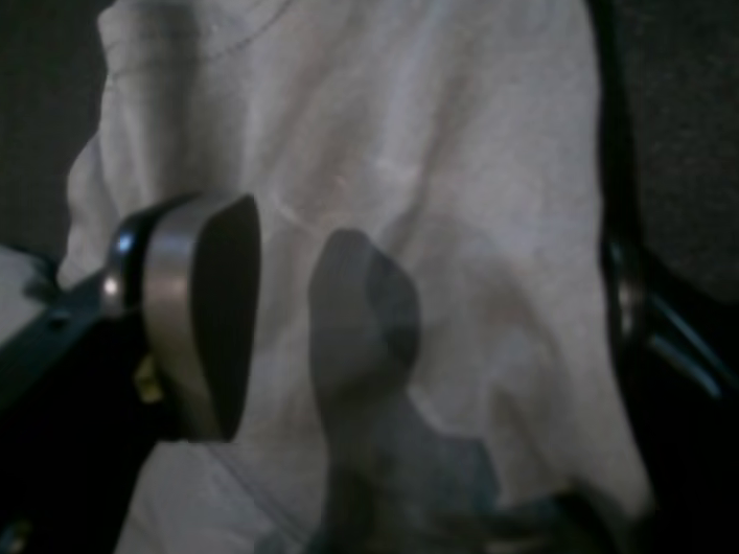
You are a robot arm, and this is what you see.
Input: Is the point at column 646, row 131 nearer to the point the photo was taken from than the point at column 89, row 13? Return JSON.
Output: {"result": true}
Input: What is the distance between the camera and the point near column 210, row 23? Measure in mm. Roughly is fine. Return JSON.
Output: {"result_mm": 129}
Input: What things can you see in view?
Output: Pale grey fabric, a dark surface, gripper fingers
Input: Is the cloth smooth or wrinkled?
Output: Somewhat wrinkled
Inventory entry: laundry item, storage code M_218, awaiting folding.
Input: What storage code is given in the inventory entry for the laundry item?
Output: The storage code given is M_218.
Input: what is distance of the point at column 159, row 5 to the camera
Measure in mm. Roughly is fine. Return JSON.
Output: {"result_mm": 130}
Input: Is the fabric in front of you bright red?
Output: No, the fabric is a pale grey colour.
